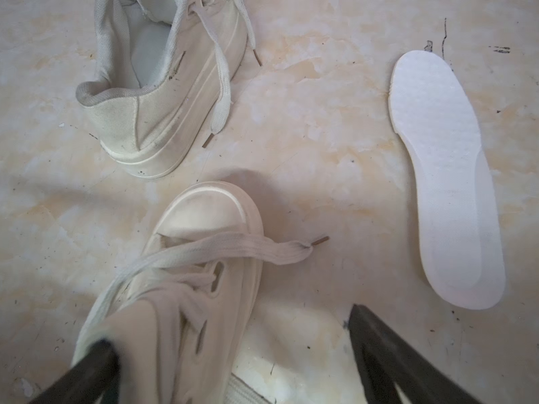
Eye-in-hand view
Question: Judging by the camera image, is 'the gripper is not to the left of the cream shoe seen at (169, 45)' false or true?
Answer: true

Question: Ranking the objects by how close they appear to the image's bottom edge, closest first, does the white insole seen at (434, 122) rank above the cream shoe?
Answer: yes

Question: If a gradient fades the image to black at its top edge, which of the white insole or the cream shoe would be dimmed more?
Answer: the cream shoe

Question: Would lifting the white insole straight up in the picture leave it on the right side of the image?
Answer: yes

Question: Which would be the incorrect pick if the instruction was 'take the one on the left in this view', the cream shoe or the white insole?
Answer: the white insole

